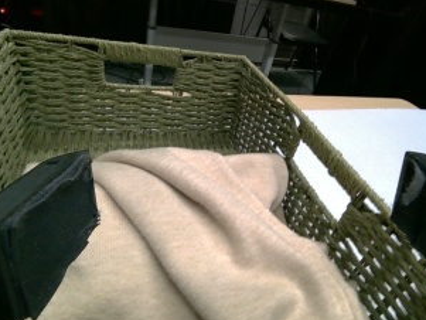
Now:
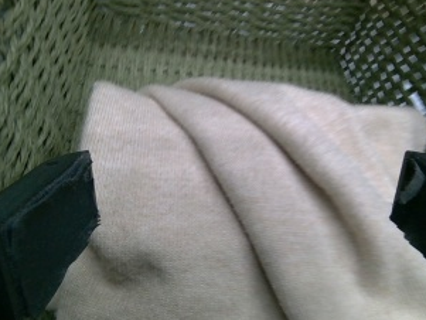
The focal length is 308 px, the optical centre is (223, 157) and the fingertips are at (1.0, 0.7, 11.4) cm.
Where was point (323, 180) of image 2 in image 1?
[195, 194]
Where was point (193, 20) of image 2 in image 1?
[112, 125]
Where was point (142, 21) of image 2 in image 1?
[70, 131]
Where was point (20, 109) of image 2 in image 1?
out of view
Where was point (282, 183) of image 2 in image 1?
[167, 201]
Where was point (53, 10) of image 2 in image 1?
out of view
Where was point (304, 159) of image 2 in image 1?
[181, 184]
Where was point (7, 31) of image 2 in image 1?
out of view
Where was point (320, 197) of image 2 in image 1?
[196, 206]
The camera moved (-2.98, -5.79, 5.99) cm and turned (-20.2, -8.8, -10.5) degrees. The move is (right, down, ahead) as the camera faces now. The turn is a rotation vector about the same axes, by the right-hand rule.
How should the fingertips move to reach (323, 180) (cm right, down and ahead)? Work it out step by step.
Match in image 1: (195, 194)
Lens distortion: small
With the camera's turn undone = (195, 194) rotated by (20.2, 8.8, 10.5) degrees = (246, 83)
Shift in y = 83 - 180 = -97 px
Pixels from centre = 83 - 157 = -74 px
Depth = (focal length * move down - pixels from centre * move ahead) / shift = (308 * (-5.79) - (-74) * 5.99) / (-97) = (-1783.32 - (-443.26)) / (-97) = -1340.06 / (-97) = 13.8 cm
Right of the camera = (x - centre x) * depth / focal length = (323 - 223) * 13.8 / 308 = 4.5 cm
Down from the camera = (y - centre y) * depth / focal length = (180 - 157) * 13.8 / 308 = 1.0 cm
From the fingertips = (right, down, depth) - fingertips = (4.5, 1.0, 13.8) - (1.0, 0.7, 11.4) = (3.5, 0.3, 2.4) cm
Would the fingertips close on that exact spot? no
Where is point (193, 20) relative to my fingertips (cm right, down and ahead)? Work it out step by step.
Match in image 1: (112, 125)
Lens distortion: small
With the camera's turn undone = (112, 125) rotated by (20.2, 8.8, 10.5) degrees = (172, -7)
Shift in y = -7 - 20 = -27 px
Pixels from centre = -7 - 157 = -164 px
Depth = (focal length * move down - pixels from centre * move ahead) / shift = (308 * (-5.79) - (-164) * 5.99) / (-27) = (-1783.32 - (-982.36)) / (-27) = -800.96 / (-27) = 29.7 cm
Right of the camera = (x - centre x) * depth / focal length = (193 - 223) * 29.7 / 308 = -2.9 cm
Down from the camera = (y - centre y) * depth / focal length = (20 - 157) * 29.7 / 308 = -13.2 cm
From the fingertips = (right, down, depth) - fingertips = (-2.9, -13.2, 29.7) - (1.0, 0.7, 11.4) = (-3.9, -13.9, 18.3) cm
Would the fingertips close on that exact spot? no
